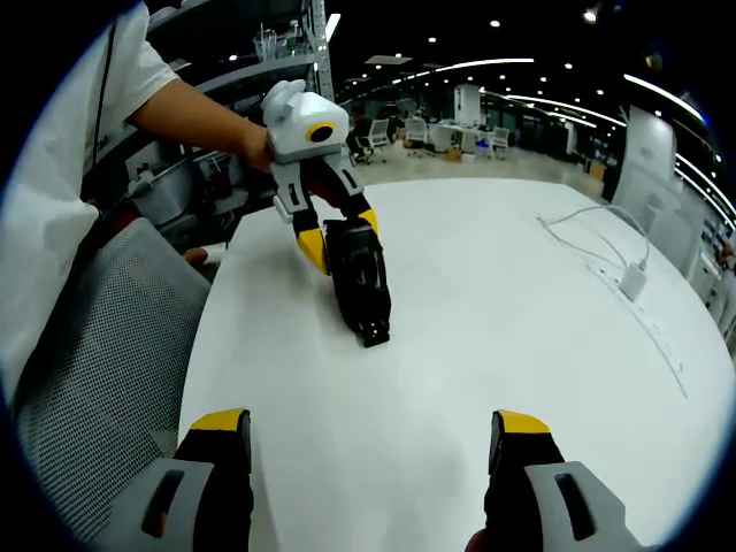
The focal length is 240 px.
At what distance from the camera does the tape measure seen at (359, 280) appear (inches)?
The tape measure seen at (359, 280) has a depth from the camera of 7.9 inches.
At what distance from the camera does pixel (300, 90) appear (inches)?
Pixel (300, 90) has a depth from the camera of 6.7 inches.
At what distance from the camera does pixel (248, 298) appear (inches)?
Pixel (248, 298) has a depth from the camera of 10.6 inches.
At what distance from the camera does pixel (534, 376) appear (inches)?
Pixel (534, 376) has a depth from the camera of 6.7 inches.
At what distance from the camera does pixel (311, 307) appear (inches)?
Pixel (311, 307) has a depth from the camera of 9.8 inches.
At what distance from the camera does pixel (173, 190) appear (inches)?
Pixel (173, 190) has a depth from the camera of 33.0 inches.
